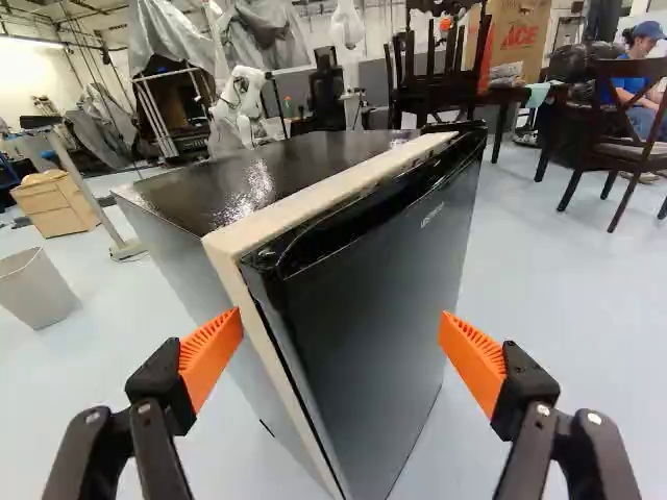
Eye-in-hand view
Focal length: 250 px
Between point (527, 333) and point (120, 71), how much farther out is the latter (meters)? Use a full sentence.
Taking point (527, 333) as the reference, point (120, 71) is farther away by 4.21m.
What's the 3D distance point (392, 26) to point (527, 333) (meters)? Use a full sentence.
The 3D distance between point (392, 26) and point (527, 333) comes to 7.16m.
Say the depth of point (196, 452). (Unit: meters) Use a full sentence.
Relative to the camera, point (196, 452) sits at a depth of 0.74m.
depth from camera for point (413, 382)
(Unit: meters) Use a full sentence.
The camera sees point (413, 382) at a depth of 0.50m.
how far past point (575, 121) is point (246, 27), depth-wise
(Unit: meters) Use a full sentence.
The range offset of point (246, 27) beyond point (575, 121) is 0.73m.
